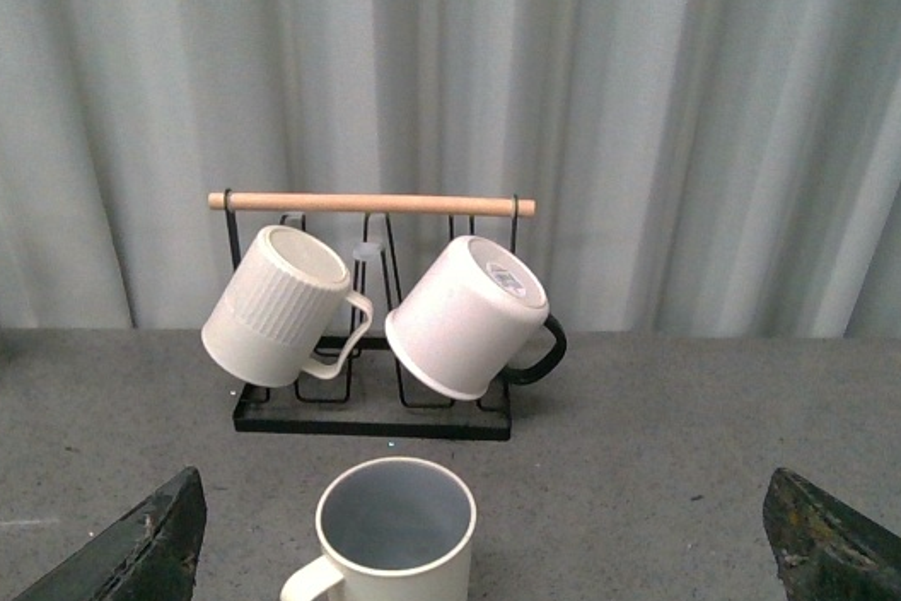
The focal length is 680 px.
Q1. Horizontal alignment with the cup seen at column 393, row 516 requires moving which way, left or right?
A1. left

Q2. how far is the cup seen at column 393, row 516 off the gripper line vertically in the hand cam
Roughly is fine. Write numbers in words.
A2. down twenty-three centimetres

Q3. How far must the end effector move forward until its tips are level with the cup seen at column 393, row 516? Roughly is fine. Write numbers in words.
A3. twenty-two centimetres

